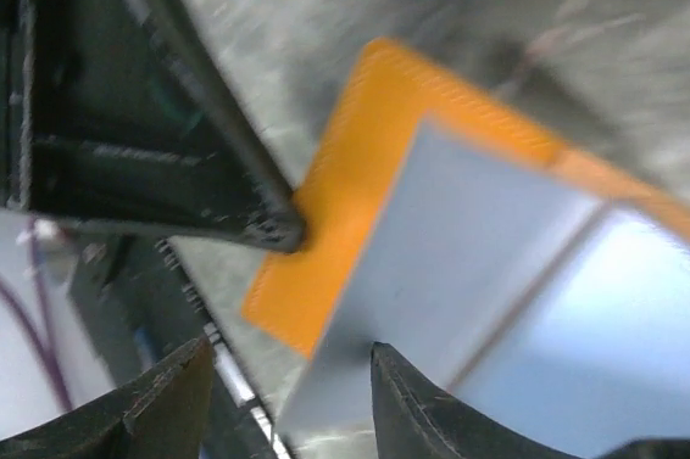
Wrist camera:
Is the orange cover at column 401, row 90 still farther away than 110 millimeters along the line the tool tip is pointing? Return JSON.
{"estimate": false}
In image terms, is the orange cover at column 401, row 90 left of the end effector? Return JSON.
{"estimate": false}
